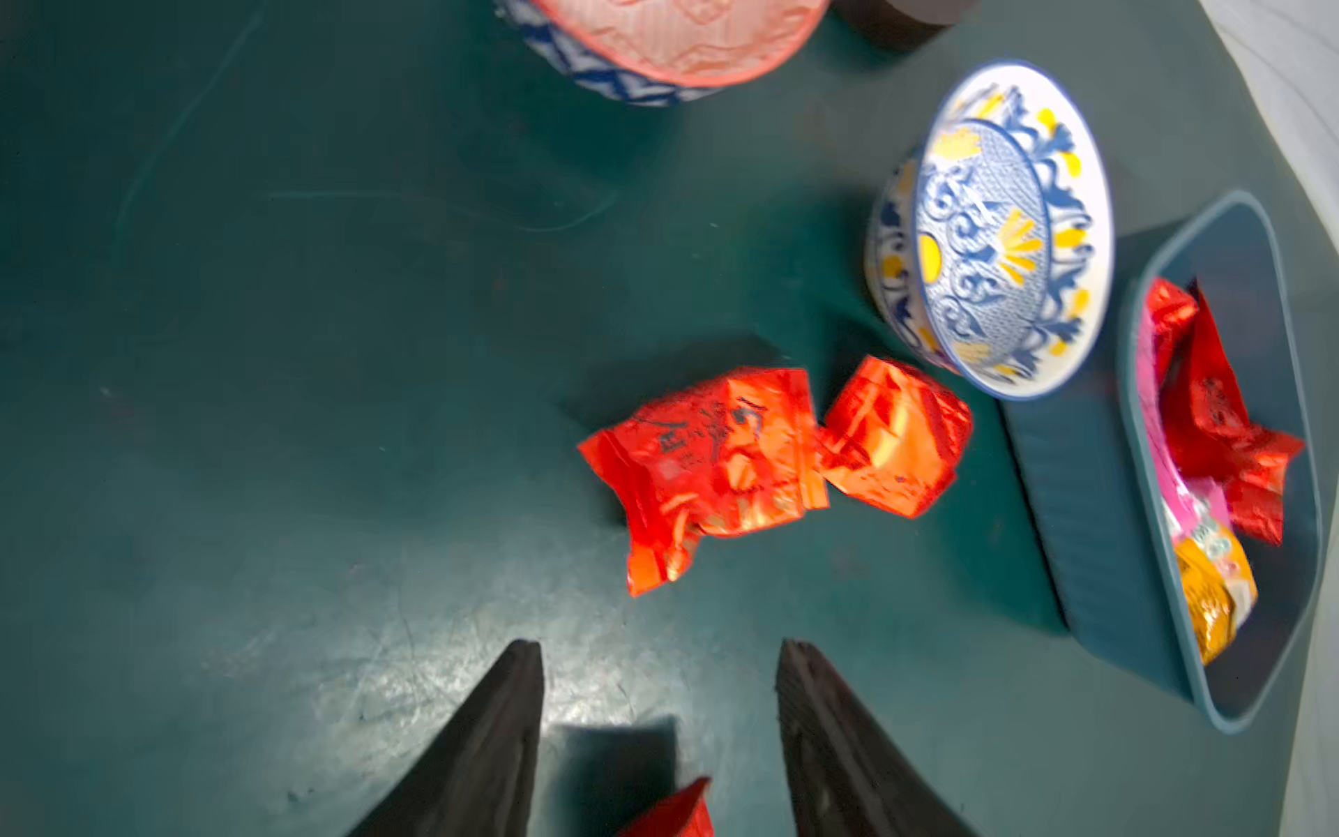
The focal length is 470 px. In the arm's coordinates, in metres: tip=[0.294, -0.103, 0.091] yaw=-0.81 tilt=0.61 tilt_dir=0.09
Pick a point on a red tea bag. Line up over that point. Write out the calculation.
Red tea bag: at (708, 460)
Spot straight below the gripper: (575, 556)
Gap right in the picture: about 0.040 m
Gap up in the picture: about 0.034 m
Picture right, in the arm's axes = (cos(yaw), sin(yaw)) = (cos(-0.81), sin(-0.81)) = (0.689, -0.724)
Picture up, in the arm's axes = (-sin(yaw), cos(yaw)) = (0.724, 0.689)
Move = gap right * picture right + gap up * picture up = 0.040 * (0.689, -0.724) + 0.034 * (0.724, 0.689) = (0.052, -0.006) m
New position = tip + move = (0.294, -0.103) + (0.052, -0.006) = (0.346, -0.109) m
Distance to move = sqrt(0.052^2 + (-0.006)^2) = 0.052 m
Already lined up (within 0.02 m)? 0.052 >= 0.02, so no
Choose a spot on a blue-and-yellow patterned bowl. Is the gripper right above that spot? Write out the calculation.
Blue-and-yellow patterned bowl: at (987, 248)
Spot straight below the gripper: (575, 556)
Gap right in the picture: about 0.195 m
Gap up in the picture: about 0.121 m
Picture right, in the arm's axes = (cos(yaw), sin(yaw)) = (cos(-0.81), sin(-0.81)) = (0.689, -0.724)
Picture up, in the arm's axes = (-sin(yaw), cos(yaw)) = (0.724, 0.689)
Move = gap right * picture right + gap up * picture up = 0.195 * (0.689, -0.724) + 0.121 * (0.724, 0.689) = (0.222, -0.058) m
New position = tip + move = (0.294, -0.103) + (0.222, -0.058) = (0.516, -0.161) m
Distance to move = sqrt(0.222^2 + (-0.058)^2) = 0.229 m
Lined up (within 0.02 m)? 0.229 >= 0.02, so no
